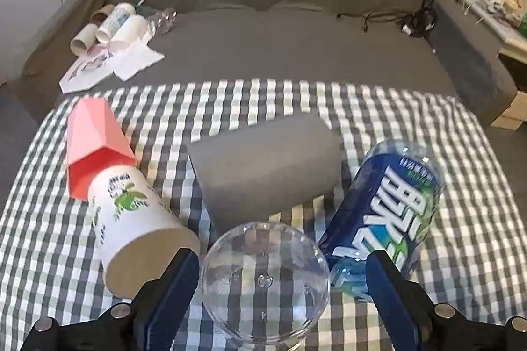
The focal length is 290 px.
- If this photo were printed on thin paper and held up to a light, would the white paper cup look to the right or left of the grey block at (266, 167) when seen from the back?
- Right
- Suppose someone exchanges the positions of the blue-labelled bottle at (386, 224) and the white paper cup; where would the white paper cup sit relative to the blue-labelled bottle at (386, 224) in the photo, right or left?
- Right
- When the blue-labelled bottle at (386, 224) is pulled away from the grey block at (266, 167), which side of the blue-labelled bottle at (386, 224) goes last, left or right?
- Left
- If the photo were rotated 90 degrees clockwise, which would be further left: the grey block at (266, 167) or the white paper cup?
- The white paper cup
